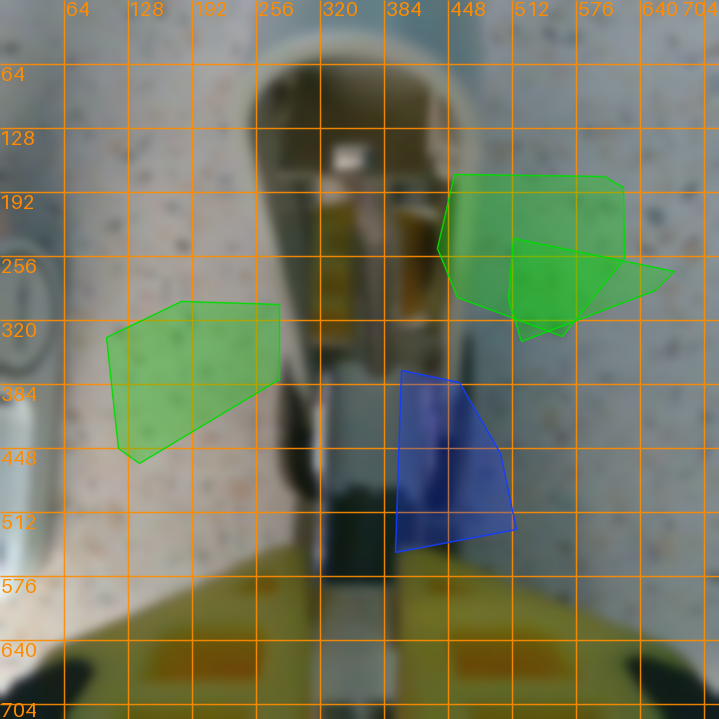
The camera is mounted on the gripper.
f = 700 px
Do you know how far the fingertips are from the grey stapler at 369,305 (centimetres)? 3.8
